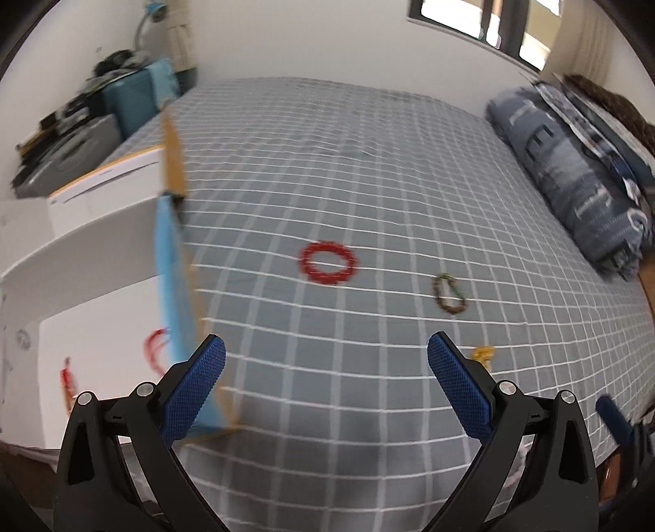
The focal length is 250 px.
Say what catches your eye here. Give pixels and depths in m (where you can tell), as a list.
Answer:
- folded blue patterned quilt (573, 163)
- red bracelet (328, 262)
- grey checked bedspread (368, 172): 0.519 m
- open cardboard box (102, 286)
- brown-green bracelet (449, 294)
- blue box (135, 98)

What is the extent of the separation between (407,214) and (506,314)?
0.245 metres

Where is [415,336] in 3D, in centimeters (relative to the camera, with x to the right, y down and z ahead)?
(10.6, 7.9, 27.8)

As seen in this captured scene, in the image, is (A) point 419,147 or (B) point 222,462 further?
(A) point 419,147

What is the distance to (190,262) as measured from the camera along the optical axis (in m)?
0.318

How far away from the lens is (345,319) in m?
0.287

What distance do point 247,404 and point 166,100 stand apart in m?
1.207

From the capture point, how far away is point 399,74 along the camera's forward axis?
82.1 centimetres

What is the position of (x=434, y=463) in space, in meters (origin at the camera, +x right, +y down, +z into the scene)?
(0.111, 0.198, 0.182)

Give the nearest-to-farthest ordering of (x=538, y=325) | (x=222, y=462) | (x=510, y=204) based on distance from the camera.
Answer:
(x=222, y=462)
(x=538, y=325)
(x=510, y=204)

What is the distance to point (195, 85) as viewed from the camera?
90.5cm

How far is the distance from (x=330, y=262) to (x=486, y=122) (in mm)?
1131

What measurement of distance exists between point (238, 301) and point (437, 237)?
328mm

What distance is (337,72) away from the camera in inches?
33.68

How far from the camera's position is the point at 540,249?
1.371 feet

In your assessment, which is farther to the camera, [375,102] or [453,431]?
[375,102]

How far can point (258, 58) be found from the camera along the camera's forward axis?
0.812 meters

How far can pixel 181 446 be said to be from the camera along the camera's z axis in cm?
17.6
